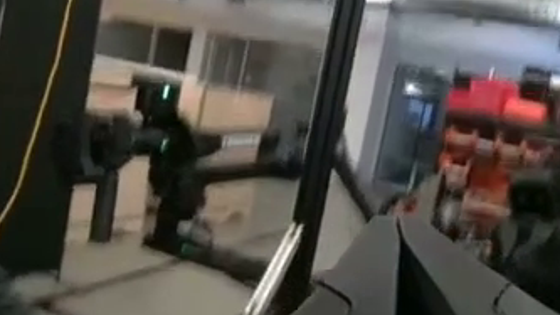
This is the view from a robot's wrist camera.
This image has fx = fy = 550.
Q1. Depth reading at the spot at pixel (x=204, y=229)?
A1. 0.96 m

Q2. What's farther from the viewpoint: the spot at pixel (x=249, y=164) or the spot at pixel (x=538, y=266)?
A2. The spot at pixel (x=249, y=164)

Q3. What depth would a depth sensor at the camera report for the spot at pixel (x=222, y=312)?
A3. 2.89 m

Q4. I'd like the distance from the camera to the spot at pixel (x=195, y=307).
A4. 2.90 m

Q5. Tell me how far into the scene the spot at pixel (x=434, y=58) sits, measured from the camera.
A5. 4.55 m

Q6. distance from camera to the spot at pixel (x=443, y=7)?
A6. 4.51 m

